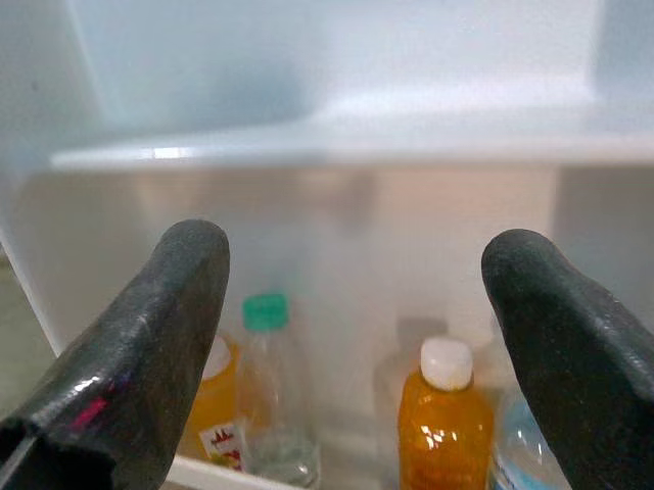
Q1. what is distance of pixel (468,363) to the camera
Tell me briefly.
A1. Depth: 21.5 centimetres.

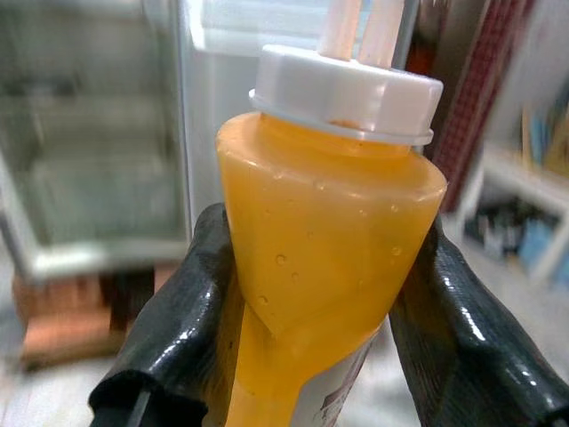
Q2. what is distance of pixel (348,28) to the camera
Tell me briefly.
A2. Depth: 6.1 centimetres.

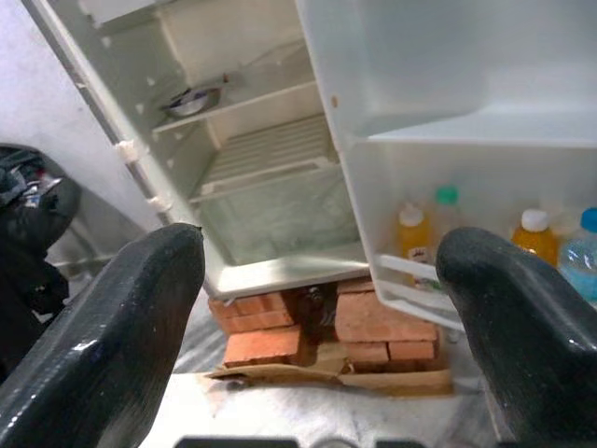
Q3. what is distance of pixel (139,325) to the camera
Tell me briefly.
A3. Depth: 6.4 centimetres.

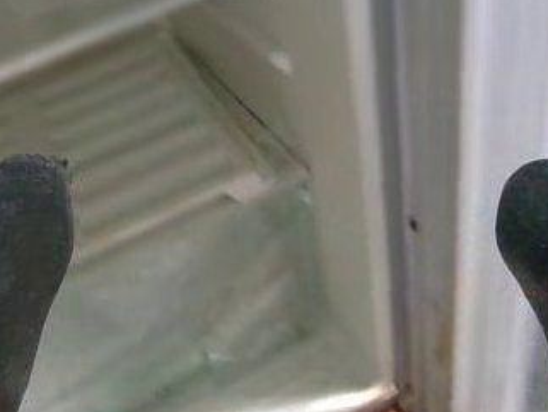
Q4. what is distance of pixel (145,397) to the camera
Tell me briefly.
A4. Depth: 64.4 centimetres.

